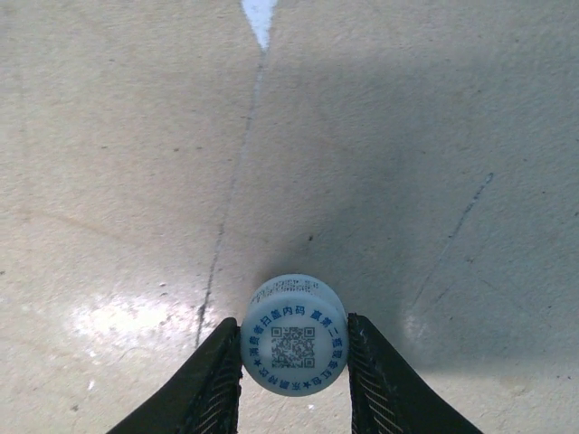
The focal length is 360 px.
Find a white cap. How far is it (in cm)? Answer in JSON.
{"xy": [294, 337], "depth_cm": 8.9}
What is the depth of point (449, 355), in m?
0.10
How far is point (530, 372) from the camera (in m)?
0.10
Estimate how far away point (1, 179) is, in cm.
10.5
